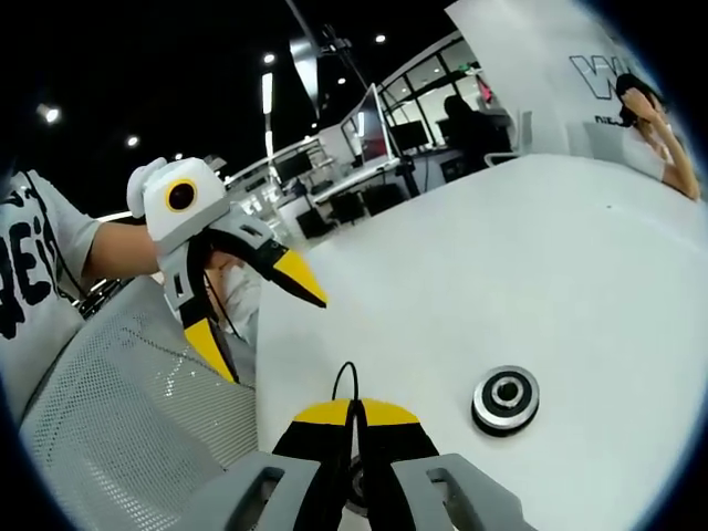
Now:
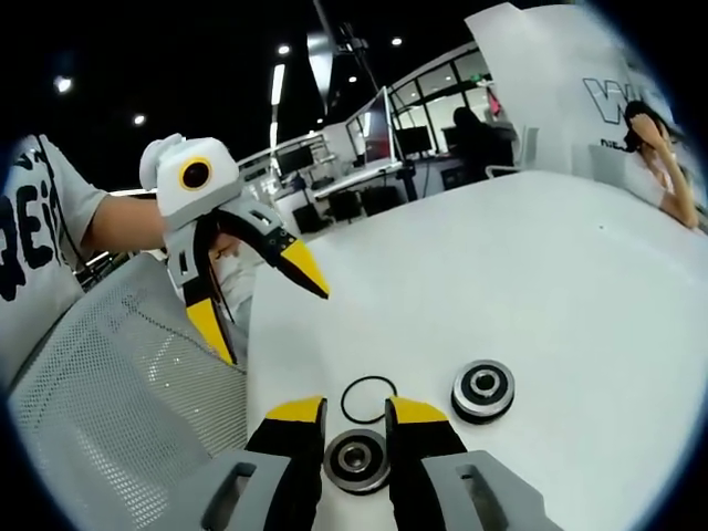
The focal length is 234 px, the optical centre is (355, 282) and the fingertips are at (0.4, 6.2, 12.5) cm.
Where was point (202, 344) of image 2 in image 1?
[206, 365]
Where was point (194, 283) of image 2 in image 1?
[190, 305]
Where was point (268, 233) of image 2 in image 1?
[259, 247]
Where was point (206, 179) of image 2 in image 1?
[192, 200]
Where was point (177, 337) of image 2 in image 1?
[181, 358]
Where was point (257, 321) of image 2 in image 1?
[263, 334]
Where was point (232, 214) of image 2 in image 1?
[223, 231]
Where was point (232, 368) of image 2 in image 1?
[241, 384]
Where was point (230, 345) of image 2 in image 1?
[231, 364]
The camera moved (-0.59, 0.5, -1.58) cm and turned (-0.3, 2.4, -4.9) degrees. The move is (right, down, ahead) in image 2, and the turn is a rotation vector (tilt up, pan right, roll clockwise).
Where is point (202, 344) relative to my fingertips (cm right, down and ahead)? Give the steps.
In image 1: (206, 365)
Lens distortion: too large to triangulate
Depth ≈ 21.4 cm
Right of the camera ≈ -17.0 cm
Down from the camera ≈ 7.0 cm
From the fingertips = (right, down, depth) − fingertips = (-17.0, 7.0, 21.4) − (0.4, 6.2, 12.5) = (-17.4, 0.8, 8.9) cm
Between the fingers? no
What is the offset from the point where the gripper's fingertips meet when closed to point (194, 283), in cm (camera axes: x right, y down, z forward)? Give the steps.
In image 1: (190, 305)
Lens distortion: too large to triangulate
Depth ≈ 13.9 cm
Right of the camera ≈ -11.6 cm
Down from the camera ≈ 0.1 cm
From the fingertips = (right, down, depth) − fingertips = (-11.6, 0.1, 13.9) − (0.4, 6.2, 12.5) = (-12.0, -6.1, 1.4) cm
Between the fingers? no
